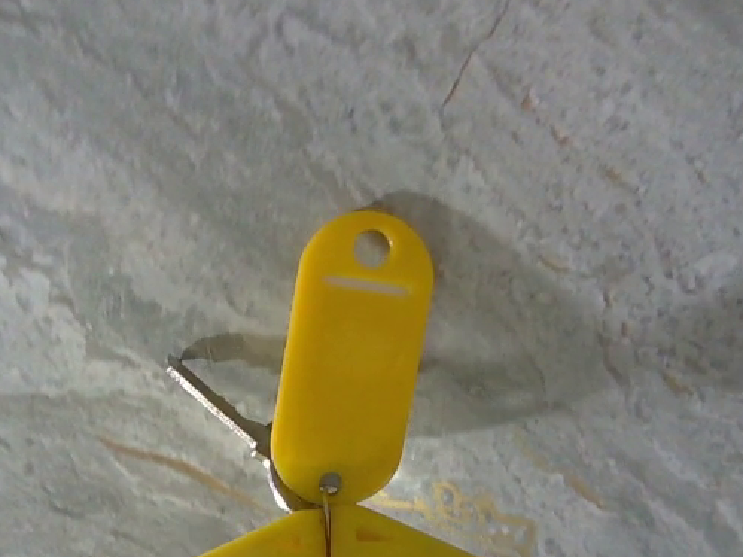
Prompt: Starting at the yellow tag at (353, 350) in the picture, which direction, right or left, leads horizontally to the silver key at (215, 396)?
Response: left

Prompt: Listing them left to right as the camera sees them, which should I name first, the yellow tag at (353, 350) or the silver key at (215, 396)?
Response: the silver key

